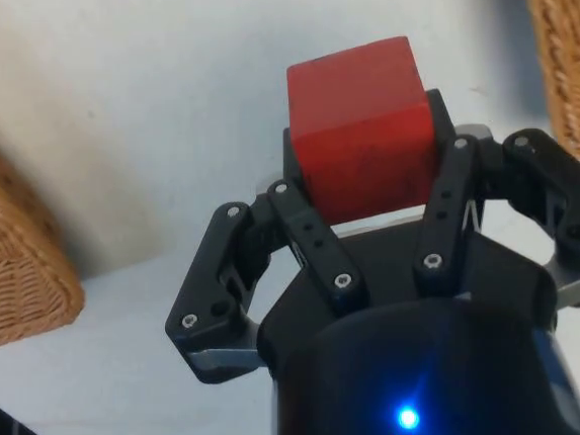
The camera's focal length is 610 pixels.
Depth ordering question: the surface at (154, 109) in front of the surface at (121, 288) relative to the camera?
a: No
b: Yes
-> b
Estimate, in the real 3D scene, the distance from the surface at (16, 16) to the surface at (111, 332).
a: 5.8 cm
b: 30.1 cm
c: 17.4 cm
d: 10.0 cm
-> b
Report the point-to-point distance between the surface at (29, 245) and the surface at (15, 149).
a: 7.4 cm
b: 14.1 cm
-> a
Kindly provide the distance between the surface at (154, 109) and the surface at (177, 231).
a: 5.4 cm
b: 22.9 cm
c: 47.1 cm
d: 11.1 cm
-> d
